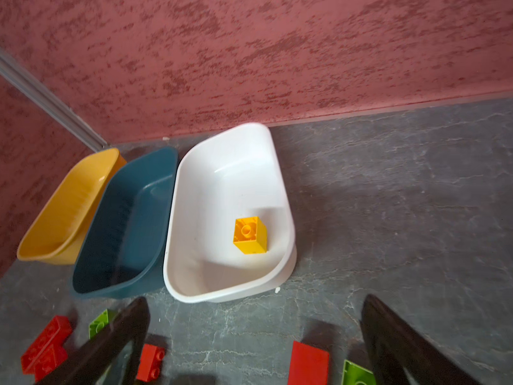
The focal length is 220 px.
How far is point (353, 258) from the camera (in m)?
0.25
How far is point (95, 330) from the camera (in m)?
0.31
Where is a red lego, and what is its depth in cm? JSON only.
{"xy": [309, 358], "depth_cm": 19.0}
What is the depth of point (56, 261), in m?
0.40
